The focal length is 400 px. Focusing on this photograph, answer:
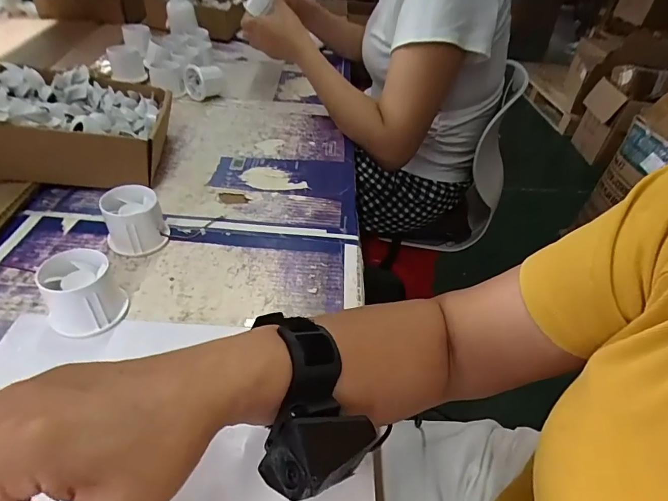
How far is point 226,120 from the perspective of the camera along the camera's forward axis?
0.664 metres

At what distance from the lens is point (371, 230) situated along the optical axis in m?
0.847

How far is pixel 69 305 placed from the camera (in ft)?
1.018

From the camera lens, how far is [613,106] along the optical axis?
6.812 ft

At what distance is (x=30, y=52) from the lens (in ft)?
3.348

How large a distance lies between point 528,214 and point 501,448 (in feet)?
4.635

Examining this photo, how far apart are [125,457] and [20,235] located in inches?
14.21

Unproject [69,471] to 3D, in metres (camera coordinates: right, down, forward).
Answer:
(-0.096, 0.080, 0.147)

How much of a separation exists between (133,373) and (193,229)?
0.943ft

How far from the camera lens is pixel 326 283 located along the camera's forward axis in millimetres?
402

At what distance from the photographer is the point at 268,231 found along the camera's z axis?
0.455 m

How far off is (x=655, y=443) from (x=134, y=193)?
1.441 ft

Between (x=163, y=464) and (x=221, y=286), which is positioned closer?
(x=163, y=464)

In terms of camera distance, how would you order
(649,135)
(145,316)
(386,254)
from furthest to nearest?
(649,135) > (386,254) > (145,316)

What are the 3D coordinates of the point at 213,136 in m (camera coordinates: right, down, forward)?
(-0.186, -0.176, 0.621)

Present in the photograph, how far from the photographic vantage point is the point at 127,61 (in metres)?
0.698

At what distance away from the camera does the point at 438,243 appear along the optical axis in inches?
34.73

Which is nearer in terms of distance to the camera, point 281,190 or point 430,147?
point 281,190

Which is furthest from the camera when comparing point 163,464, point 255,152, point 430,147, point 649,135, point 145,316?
point 649,135

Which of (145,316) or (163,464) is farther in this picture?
(145,316)

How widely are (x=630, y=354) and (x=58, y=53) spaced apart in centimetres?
131.9

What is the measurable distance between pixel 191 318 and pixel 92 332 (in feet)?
0.248

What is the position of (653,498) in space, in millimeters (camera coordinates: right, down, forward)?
(142, 110, 179)
